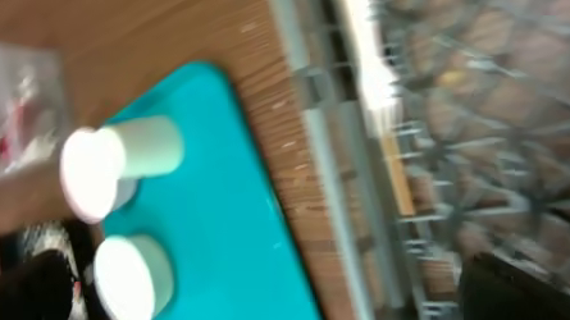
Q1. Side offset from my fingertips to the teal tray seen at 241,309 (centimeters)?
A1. Approximately 3.0 cm left.

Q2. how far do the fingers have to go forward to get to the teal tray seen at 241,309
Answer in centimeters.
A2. Approx. 27.0 cm.

